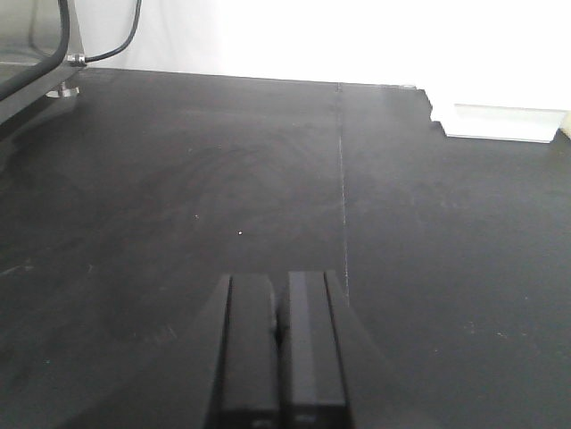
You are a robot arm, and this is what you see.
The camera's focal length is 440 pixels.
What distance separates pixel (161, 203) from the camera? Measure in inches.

Maybe 16.9 in.

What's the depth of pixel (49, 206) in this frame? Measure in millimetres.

I'd estimate 420 mm.

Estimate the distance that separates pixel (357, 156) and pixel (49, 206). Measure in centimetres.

roughly 33.5 cm

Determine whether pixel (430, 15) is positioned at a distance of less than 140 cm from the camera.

yep

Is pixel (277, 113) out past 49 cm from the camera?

yep

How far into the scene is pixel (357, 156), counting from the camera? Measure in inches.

That's 20.6 in.

